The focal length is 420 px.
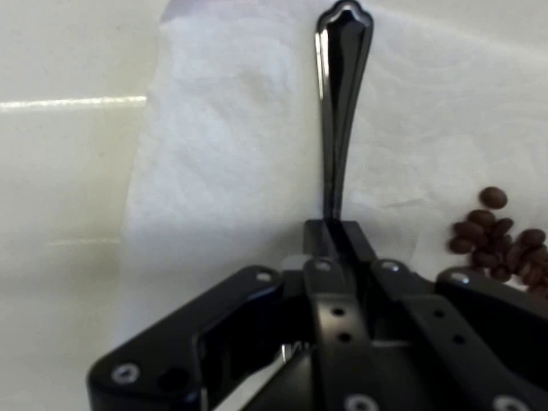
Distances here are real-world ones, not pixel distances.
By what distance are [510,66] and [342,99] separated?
2.33 inches

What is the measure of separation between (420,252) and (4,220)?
0.174m

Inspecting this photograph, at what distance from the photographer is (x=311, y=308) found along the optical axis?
0.099 m

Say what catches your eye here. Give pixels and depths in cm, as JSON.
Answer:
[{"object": "white napkin", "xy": [228, 142], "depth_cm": 15.7}]

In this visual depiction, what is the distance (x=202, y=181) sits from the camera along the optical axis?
16.3 cm

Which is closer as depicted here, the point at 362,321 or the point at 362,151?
the point at 362,321

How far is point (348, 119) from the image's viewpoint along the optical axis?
15.3 cm

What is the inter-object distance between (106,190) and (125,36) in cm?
5.9

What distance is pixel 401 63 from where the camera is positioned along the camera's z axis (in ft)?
0.487

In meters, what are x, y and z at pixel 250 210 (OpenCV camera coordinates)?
(-0.009, 0.002, 0.168)

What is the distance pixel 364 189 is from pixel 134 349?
0.108 meters

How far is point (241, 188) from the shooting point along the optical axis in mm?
164

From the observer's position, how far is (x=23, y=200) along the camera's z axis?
0.165m

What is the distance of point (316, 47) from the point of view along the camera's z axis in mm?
142

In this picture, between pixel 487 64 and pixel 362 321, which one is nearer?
pixel 362 321

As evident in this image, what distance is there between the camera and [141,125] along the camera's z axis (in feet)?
0.508

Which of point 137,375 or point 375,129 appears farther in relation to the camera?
point 375,129

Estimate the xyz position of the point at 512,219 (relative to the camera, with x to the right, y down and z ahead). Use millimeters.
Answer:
(96, 6, 175)
